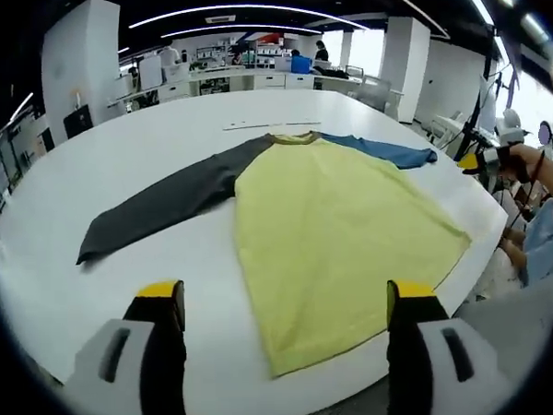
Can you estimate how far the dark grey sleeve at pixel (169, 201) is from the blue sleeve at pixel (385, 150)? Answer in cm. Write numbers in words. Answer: fifty centimetres
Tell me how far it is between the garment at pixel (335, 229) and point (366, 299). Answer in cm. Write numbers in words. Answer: ten centimetres
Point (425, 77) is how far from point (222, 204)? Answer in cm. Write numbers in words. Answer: five hundred sixty-five centimetres
